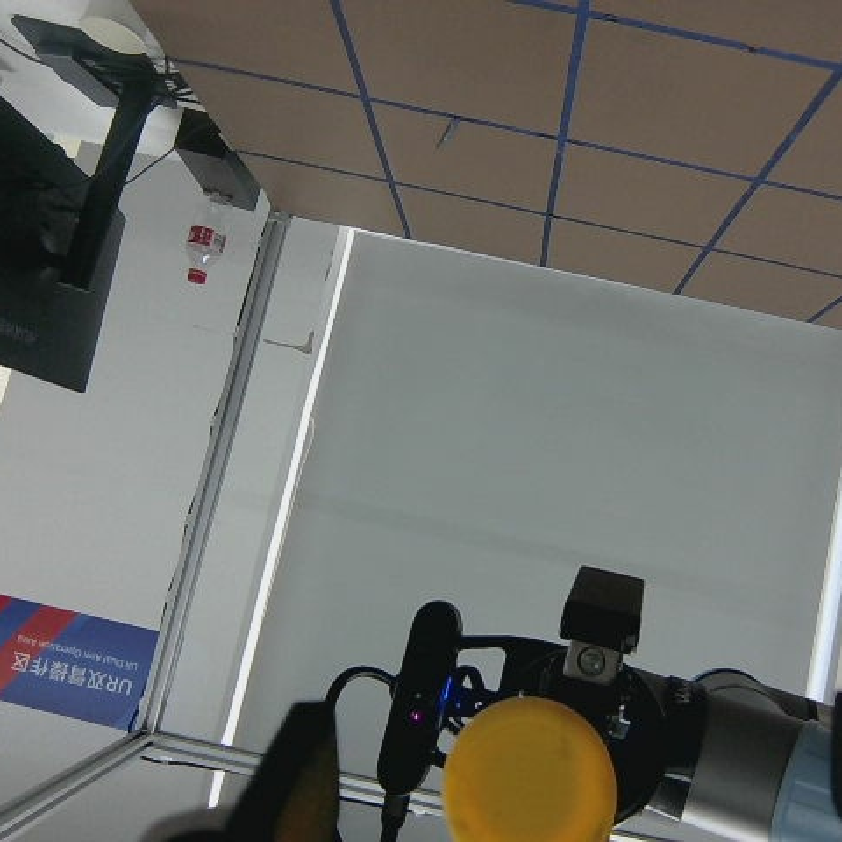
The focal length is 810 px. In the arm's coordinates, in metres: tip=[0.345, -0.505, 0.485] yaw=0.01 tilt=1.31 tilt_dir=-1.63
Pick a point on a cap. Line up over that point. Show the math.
Cap: at (528, 767)
Spot straight below the gripper: above the image
Offset right in the image ~ -0.006 m
Offset up in the image ~ -0.038 m
Image right, in the arm's axes = (cos(yaw), sin(yaw)) = (cos(0.01), sin(0.01)) = (1.000, 0.010)
Image up, in the arm's axes = (-sin(yaw), cos(yaw)) = (-0.010, 1.000)
Move = offset right * image right + offset up * image up = -0.006 * (1.000, 0.010) + (-0.038) * (-0.010, 1.000) = (-0.006, -0.038) m
Goal = tip + move = (0.345, -0.505) + (-0.006, -0.038) = (0.339, -0.543) m
Length of the move = sqrt((-0.006)**2 + (-0.038)**2) = 0.038 m
Lined up before moving (within 0.02 m)? 0.038 >= 0.02, so no
